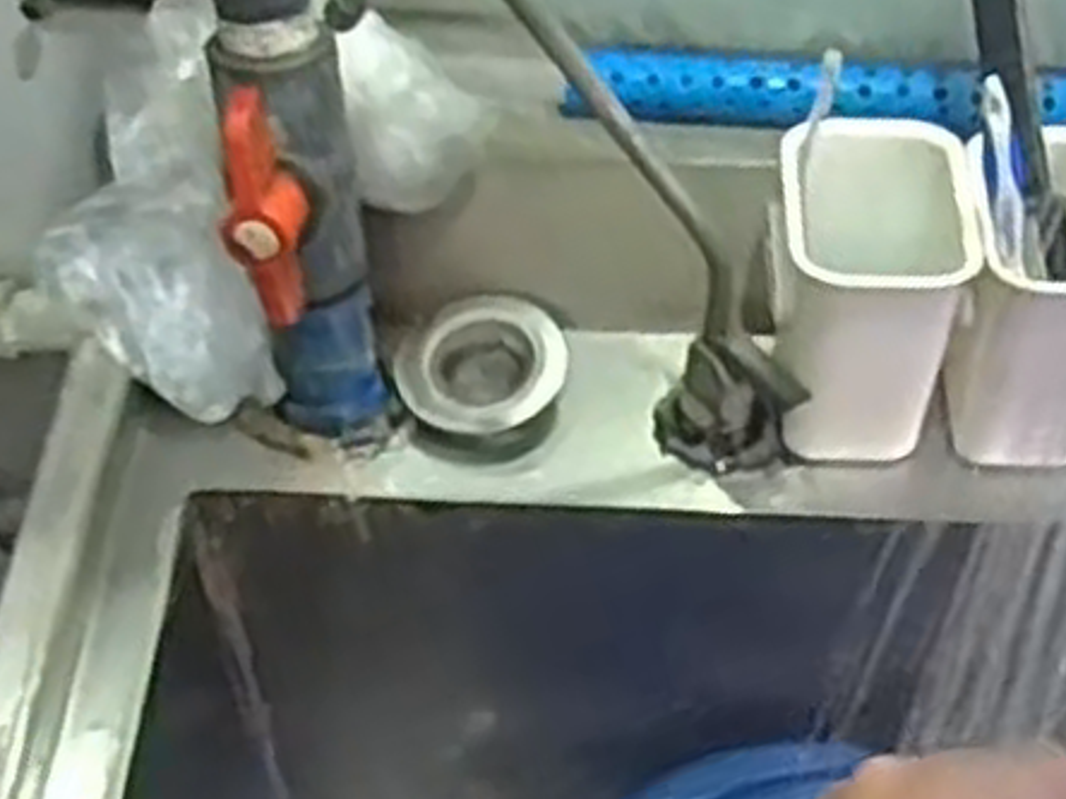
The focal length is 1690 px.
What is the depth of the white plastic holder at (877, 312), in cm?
66.5
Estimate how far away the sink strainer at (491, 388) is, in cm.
70.5
